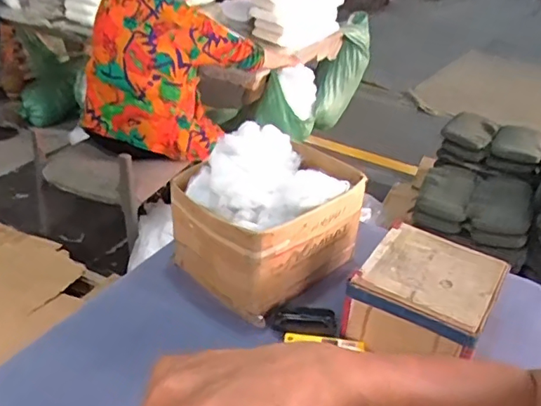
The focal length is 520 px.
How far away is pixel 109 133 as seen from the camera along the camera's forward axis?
2.132m

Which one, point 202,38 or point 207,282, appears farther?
point 202,38

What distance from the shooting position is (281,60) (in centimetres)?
228.4

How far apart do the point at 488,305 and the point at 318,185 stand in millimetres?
338

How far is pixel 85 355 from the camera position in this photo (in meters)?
0.823

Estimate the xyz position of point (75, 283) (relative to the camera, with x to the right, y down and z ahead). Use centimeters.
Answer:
(-72.7, 30.0, 193.6)

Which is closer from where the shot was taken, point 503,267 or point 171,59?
point 503,267

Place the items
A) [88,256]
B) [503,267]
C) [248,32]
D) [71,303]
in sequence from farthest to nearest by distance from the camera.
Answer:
[248,32], [88,256], [71,303], [503,267]

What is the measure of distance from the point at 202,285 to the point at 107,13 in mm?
1404

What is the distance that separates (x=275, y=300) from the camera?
3.022ft

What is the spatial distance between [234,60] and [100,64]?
51.5cm

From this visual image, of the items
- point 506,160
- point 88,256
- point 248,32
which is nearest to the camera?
point 506,160

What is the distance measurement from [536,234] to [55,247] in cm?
184.9

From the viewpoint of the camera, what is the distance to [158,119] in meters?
2.059

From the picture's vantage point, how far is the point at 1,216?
2507mm

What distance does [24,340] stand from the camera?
67.47 inches

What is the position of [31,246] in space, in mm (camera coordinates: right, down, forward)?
(-967, 178, 2106)

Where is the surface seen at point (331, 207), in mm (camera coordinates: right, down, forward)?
(107, 8, 921)

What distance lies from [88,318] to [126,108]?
1272 mm

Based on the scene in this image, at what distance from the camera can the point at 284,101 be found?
2405 millimetres

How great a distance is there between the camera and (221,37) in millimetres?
2045

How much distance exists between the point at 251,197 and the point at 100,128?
1443 millimetres

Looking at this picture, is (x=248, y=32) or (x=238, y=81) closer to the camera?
(x=238, y=81)
